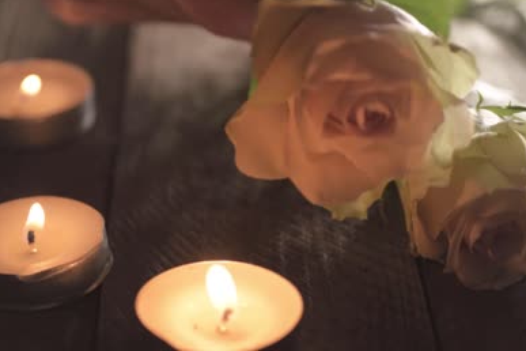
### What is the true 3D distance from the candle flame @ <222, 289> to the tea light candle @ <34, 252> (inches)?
~2.3 inches

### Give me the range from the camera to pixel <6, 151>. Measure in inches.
~17.7 inches

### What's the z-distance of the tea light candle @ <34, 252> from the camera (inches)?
~15.6 inches

